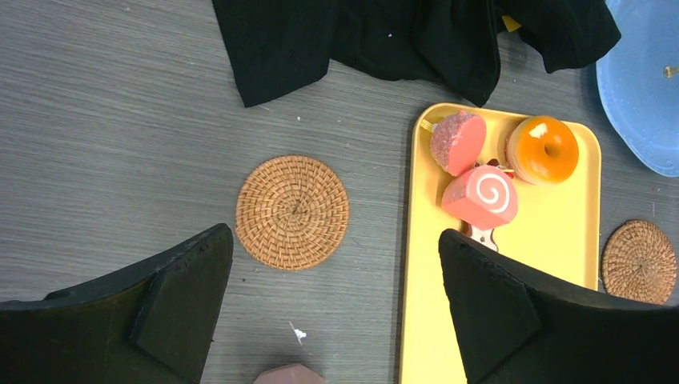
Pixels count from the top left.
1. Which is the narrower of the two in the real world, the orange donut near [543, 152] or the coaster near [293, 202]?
orange donut
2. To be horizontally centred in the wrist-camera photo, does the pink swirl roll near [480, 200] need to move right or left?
left
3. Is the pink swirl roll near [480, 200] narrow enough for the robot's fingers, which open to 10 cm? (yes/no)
yes
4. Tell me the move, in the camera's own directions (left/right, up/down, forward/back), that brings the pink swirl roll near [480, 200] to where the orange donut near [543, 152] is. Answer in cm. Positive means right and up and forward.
[7.2, 4.5, 2.9]
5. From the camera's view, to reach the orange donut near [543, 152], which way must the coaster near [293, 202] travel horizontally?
right
